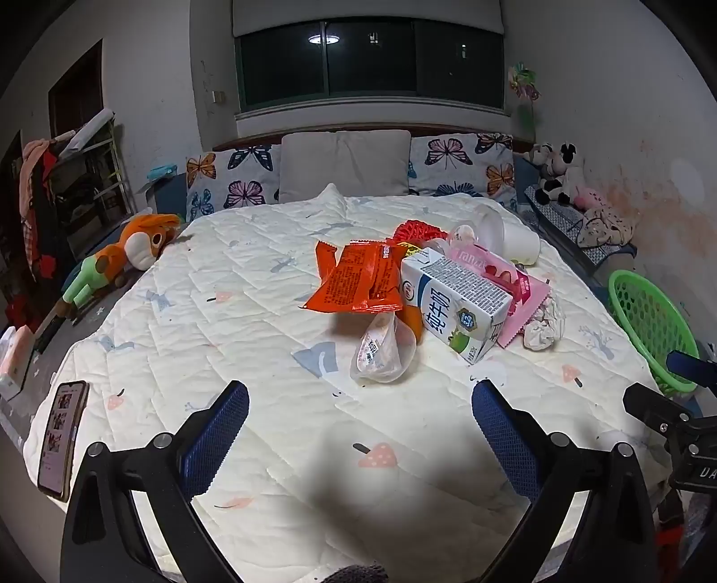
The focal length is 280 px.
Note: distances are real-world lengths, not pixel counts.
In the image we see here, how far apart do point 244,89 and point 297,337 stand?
2.237 metres

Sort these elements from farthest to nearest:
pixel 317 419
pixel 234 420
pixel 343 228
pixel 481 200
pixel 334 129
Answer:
pixel 334 129
pixel 481 200
pixel 343 228
pixel 317 419
pixel 234 420

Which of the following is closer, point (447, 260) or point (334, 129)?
point (447, 260)

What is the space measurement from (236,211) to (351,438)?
1.973 feet

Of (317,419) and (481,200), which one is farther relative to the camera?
(481,200)

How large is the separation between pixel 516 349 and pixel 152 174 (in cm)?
187.3

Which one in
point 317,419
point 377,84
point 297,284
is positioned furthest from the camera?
point 377,84

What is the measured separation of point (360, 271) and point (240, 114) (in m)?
2.101

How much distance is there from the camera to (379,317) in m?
0.225

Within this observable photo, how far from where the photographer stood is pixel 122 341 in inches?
10.90

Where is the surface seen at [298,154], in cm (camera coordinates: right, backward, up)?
(-26.0, -108.1, 66.8)

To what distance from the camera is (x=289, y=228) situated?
48.6cm

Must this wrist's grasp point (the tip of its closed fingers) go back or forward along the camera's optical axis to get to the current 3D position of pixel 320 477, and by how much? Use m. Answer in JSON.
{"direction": "forward", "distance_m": 0.039}

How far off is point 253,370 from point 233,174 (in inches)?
44.94

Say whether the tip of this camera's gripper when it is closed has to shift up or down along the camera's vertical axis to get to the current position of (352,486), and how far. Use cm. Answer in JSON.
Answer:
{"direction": "down", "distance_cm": 9.2}

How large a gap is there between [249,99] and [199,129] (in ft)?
2.382

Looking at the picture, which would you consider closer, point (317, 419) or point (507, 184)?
point (317, 419)

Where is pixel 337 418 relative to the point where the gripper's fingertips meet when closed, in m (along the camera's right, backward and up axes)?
(-0.015, -0.078, -0.056)

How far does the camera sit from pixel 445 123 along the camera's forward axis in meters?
1.612

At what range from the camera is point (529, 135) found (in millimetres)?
1316

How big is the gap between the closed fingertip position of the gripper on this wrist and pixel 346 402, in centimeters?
10.1

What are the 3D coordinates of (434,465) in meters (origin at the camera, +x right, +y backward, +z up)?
(0.056, -0.171, -0.117)

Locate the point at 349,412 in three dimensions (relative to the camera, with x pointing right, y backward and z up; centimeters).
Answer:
(-0.6, -21.2, -8.7)

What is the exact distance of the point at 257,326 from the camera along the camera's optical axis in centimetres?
29.9

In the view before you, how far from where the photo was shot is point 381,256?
0.260m

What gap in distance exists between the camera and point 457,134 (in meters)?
1.025

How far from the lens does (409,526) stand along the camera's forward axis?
13.7 centimetres
